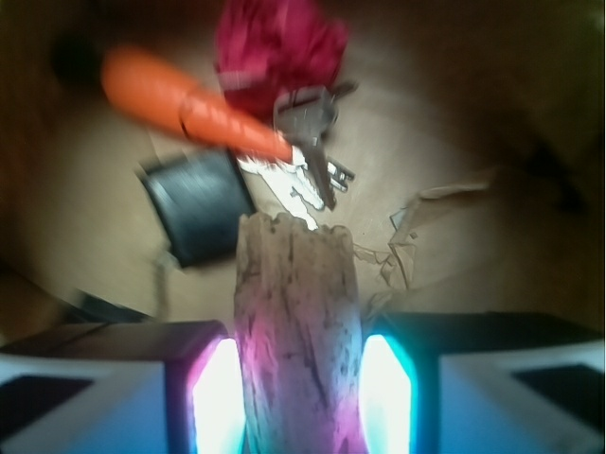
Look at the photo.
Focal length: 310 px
- farther one between the surface at (150, 314) and the surface at (212, 113): The surface at (150, 314)
- depth at the surface at (233, 122): 139 mm
- Euclidean the surface at (150, 314)–the surface at (455, 270): 160 mm
